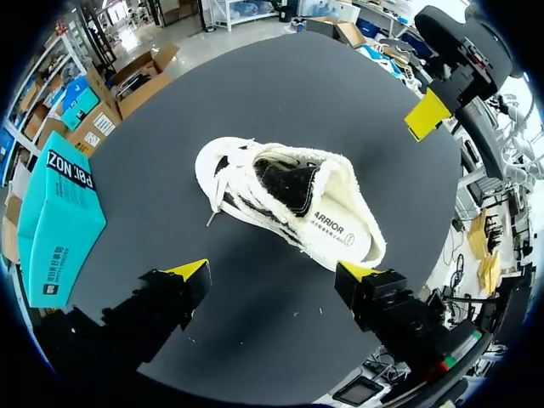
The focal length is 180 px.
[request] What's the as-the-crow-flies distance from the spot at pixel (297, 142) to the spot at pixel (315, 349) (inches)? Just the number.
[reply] 12.3
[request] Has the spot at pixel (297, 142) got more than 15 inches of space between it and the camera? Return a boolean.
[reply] false
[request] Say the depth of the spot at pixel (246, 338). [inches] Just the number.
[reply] 7.2
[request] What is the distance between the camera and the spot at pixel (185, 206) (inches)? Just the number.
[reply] 9.1
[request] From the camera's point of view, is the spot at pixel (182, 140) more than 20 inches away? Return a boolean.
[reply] false
